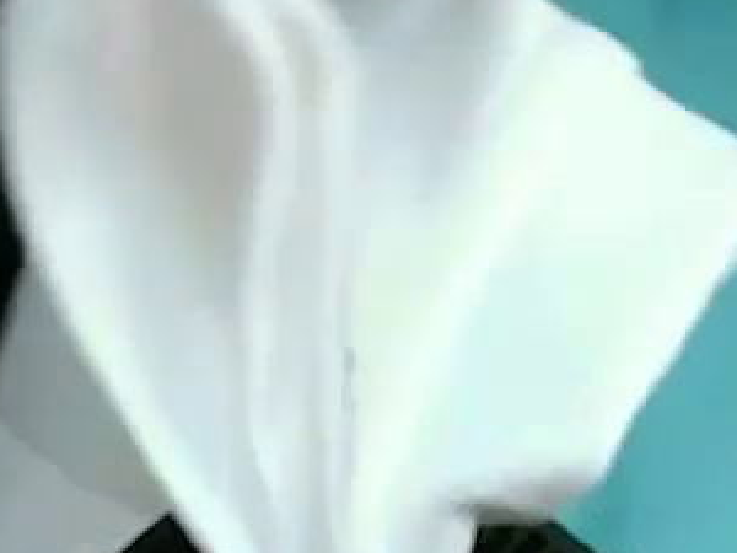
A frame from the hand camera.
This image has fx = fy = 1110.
**Question:** What distance is point (620, 487) from the camera at? Measure in m. Round it.
**Answer:** 0.24 m

**Question:** What distance is point (598, 11) from the camera at? Measure in m. Round it.
**Answer:** 0.23 m

**Question:** What distance is point (733, 369) from the camera at? Measure in m. Round it.
**Answer:** 0.24 m

**Question:** What distance is point (718, 52) from the camera at? Measure in m. Round it.
**Answer:** 0.24 m

**Question:** What distance is point (676, 541) from the camera at? Measure in m. Round it.
**Answer:** 0.24 m

**Question:** What distance is point (281, 502) from the camera at? Measure in m. Round it.
**Answer:** 0.11 m

**Question:** What's the range from the camera to point (711, 475)? Measure in m. Round it.
**Answer:** 0.24 m

**Question:** Could you tell me how far apart point (733, 369) and point (281, 502) really are? Measure in m. Round it.
**Answer:** 0.16 m

